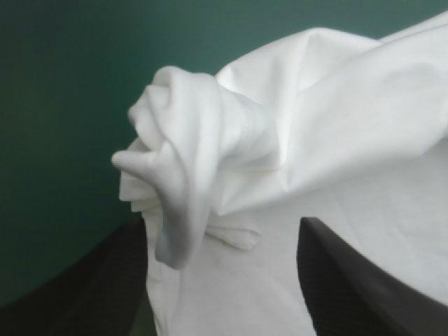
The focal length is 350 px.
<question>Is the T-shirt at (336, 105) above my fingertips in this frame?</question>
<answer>Yes.</answer>
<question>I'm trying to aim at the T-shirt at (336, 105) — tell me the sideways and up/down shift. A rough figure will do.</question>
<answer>It needs 7 cm right and 2 cm up.</answer>
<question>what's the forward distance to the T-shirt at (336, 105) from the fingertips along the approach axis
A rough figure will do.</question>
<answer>Estimated 10 cm.</answer>
